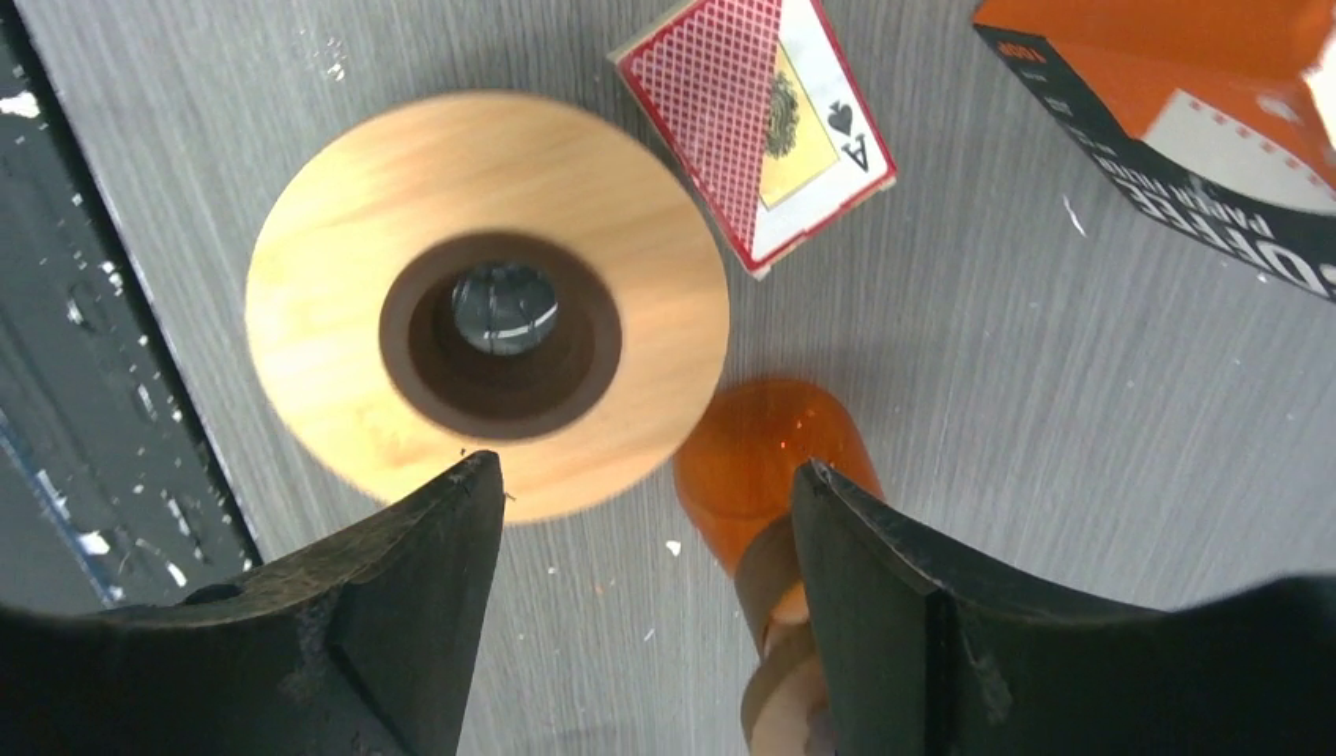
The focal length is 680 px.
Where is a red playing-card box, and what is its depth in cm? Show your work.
Pixel: (734, 70)
Edge pixels: (682, 165), (845, 60)
Span in the image = sqrt((845 - 682)^2 + (165 - 60)^2) = 194 px
True span ≈ 6.4 cm
Distance from the camera = focal length * true span / span in the image = 680 * 6.4 / 194 = 22.4 cm
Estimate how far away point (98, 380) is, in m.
0.25
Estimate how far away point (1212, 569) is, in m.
0.45
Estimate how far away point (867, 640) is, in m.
0.10
